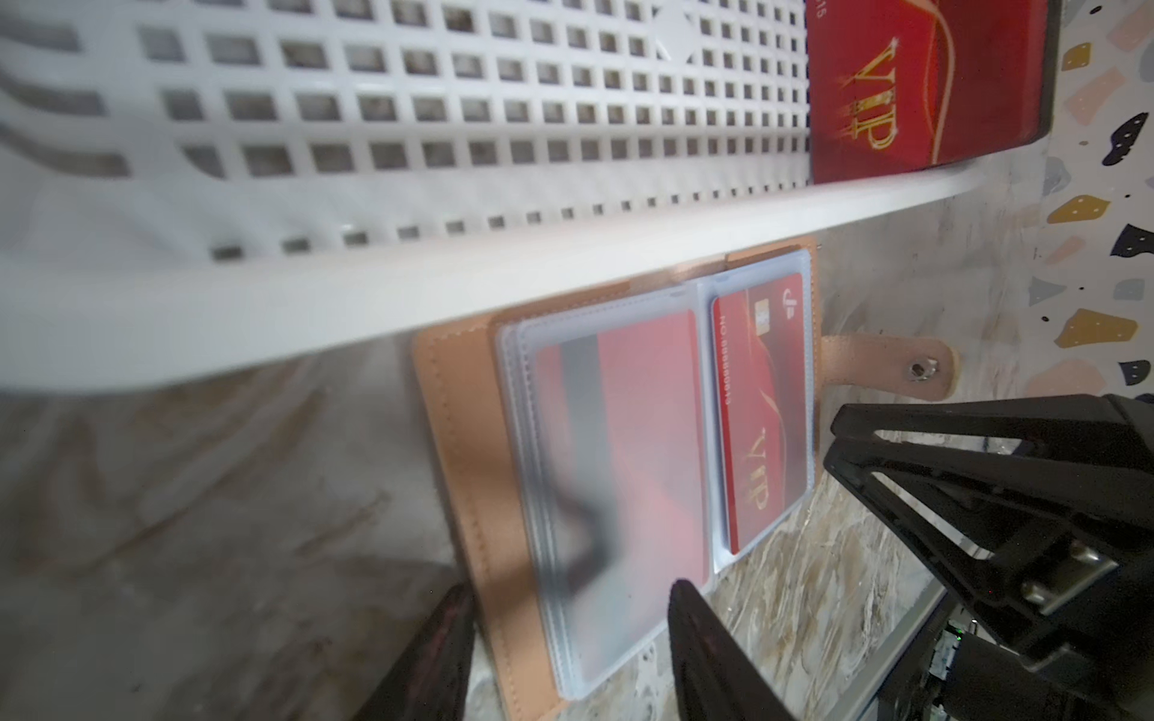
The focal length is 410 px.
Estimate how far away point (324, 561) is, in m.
0.078
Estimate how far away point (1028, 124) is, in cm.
11.8
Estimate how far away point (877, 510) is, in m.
0.160
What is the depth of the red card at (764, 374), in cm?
14.5
